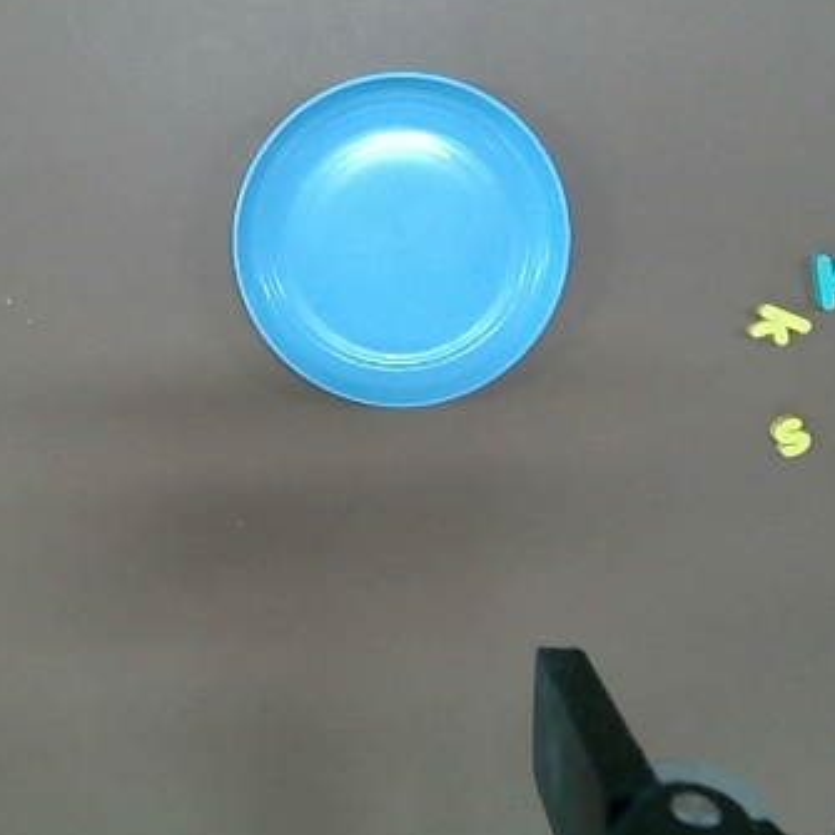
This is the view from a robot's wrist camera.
Prompt: need the TCP aimed at the blue plate at x=402, y=225, camera frame up or down?
Response: up

Prompt: How far left/right must the TCP travel to sit in line with the blue plate at x=402, y=225, in centimetres? No need to be exact.
Response: 6 to the right

Prompt: I need the approach-axis distance from the fingertips to the blue plate at x=402, y=225. [centimetres] No need to be exact. Number only.
Response: 43

